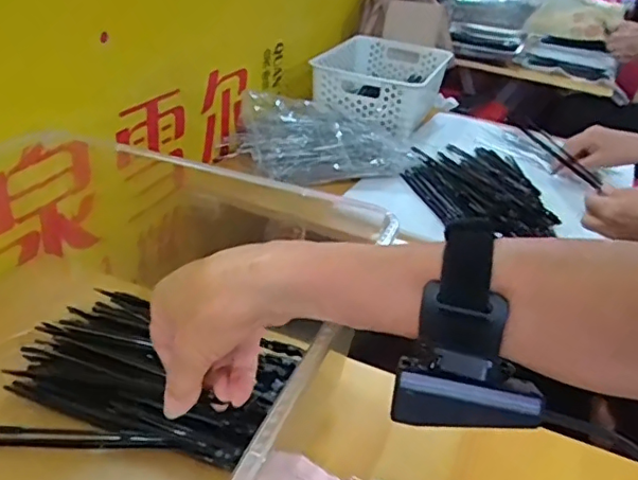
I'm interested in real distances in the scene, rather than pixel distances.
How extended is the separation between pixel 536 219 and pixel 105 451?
598 millimetres

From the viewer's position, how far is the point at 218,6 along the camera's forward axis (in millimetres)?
964

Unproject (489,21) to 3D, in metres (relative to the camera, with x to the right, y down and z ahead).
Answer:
(0.475, -0.610, 1.659)

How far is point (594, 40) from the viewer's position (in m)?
1.675

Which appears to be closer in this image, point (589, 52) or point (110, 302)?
point (110, 302)

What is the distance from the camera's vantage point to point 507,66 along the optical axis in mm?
1459

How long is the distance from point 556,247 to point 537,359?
0.159ft

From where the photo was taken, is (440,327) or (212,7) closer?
(440,327)

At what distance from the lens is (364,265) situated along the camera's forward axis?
267 mm

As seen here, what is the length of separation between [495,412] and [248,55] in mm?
861

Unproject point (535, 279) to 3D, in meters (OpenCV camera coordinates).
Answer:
(0.088, 0.016, 0.239)

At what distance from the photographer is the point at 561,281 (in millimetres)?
233

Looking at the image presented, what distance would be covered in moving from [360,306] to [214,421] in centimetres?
16.6

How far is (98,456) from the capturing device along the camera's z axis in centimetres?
37.7

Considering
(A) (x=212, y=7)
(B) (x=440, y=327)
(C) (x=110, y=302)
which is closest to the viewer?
(B) (x=440, y=327)

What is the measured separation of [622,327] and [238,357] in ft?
0.689

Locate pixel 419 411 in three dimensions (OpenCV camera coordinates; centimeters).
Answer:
(4.9, 8.3, 28.5)

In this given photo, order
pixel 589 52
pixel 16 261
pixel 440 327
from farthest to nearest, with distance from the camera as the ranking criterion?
1. pixel 589 52
2. pixel 16 261
3. pixel 440 327

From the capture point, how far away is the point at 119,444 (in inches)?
15.05

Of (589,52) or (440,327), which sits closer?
(440,327)

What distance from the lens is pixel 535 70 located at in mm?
1466

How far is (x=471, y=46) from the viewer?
1.476m

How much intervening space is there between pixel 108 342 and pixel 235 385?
148mm
